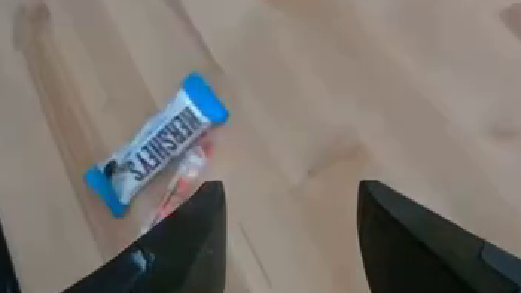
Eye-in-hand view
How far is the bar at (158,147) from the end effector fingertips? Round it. 18 cm, roughly.
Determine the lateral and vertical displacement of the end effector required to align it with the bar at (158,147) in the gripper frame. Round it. Shift 7 cm left and 5 cm down.
